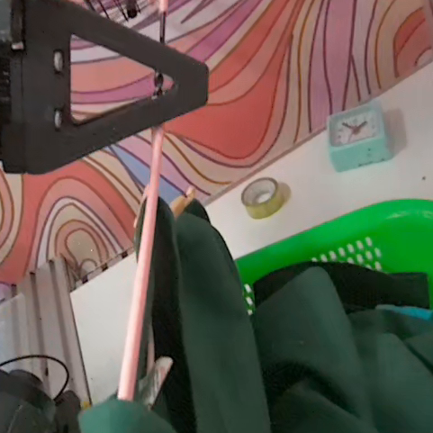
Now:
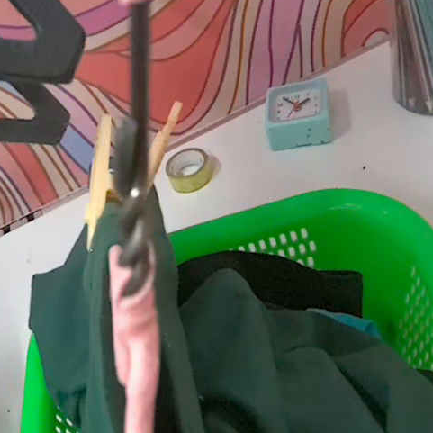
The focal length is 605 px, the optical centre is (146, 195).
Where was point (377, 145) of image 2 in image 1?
out of view
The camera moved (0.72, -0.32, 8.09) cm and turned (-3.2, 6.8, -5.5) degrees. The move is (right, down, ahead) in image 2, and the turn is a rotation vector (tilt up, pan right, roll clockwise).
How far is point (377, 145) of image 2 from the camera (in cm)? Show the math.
Match in image 1: out of view, so can't triangulate
Depth by eye ~ 55.8 cm
